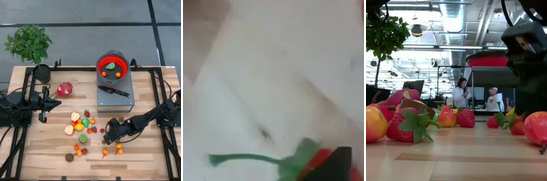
further back: the green stalk seen at (294,166) or the spot at (211,31) - the spot at (211,31)
the spot at (233,51)/the spot at (363,145) farther from lens - the spot at (233,51)
closest to lens, the spot at (244,167) or the spot at (346,30) - the spot at (346,30)
camera range to the spot at (208,147) - 18.7 cm
